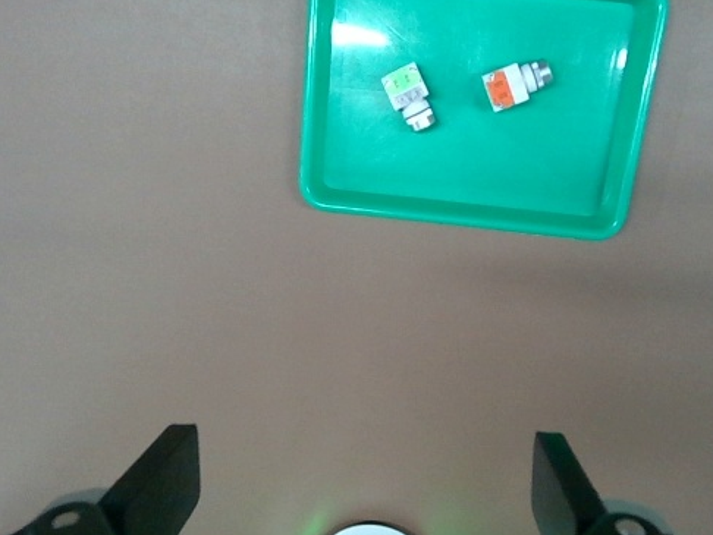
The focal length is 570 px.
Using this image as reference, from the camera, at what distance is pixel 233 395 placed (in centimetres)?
70.4

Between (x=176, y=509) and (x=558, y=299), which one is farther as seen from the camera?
(x=558, y=299)

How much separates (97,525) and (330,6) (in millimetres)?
539

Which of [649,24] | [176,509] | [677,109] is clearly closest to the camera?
[176,509]

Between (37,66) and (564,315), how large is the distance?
0.625m

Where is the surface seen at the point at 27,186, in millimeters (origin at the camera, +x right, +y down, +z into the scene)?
(-365, -91, 657)

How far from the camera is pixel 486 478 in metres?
0.694

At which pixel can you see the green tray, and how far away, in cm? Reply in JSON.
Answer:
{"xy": [479, 217], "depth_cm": 58.1}

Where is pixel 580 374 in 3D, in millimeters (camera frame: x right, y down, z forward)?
(257, 123, 638)

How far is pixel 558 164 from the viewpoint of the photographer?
1.881 feet

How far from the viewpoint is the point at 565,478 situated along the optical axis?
12.4cm

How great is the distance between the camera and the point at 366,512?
0.731 m

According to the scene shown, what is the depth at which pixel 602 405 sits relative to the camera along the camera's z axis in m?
0.645

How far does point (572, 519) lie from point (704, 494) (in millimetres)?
704

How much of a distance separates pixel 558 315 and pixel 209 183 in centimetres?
41.1

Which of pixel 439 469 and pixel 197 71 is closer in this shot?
pixel 197 71

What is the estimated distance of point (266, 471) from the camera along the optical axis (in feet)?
2.398

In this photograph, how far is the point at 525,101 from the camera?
56.0cm
